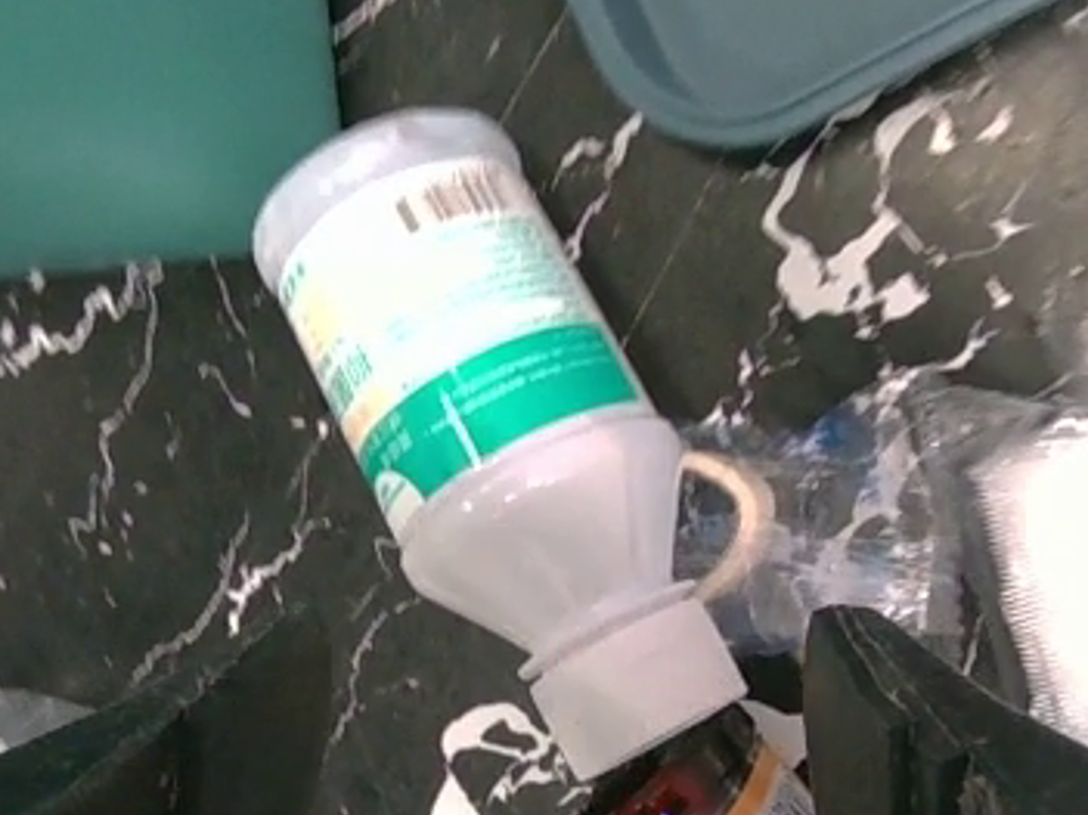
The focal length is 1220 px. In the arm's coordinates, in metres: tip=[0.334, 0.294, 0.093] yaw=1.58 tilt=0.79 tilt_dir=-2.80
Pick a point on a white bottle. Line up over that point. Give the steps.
White bottle: pixel (500, 429)
Going straight down, the gripper lands at: (623, 584)
Error right in the image ~ -0.017 m
Error up in the image ~ 0.021 m
Image right, in the arm's axes = (cos(yaw), sin(yaw)) = (cos(1.58), sin(1.58)) = (-0.009, 1.000)
Image up, in the arm's axes = (-sin(yaw), cos(yaw)) = (-1.000, -0.009)
Move = error right * image right + error up * image up = -0.017 * (-0.009, 1.000) + 0.021 * (-1.000, -0.009) = (-0.021, -0.017) m
Target = tip + move = (0.334, 0.294) + (-0.021, -0.017) = (0.313, 0.277) m
Length of the move = sqrt((-0.021)**2 + (-0.017)**2) = 0.027 m
Lined up before moving (within 0.02 m)? 0.027 >= 0.02, so no
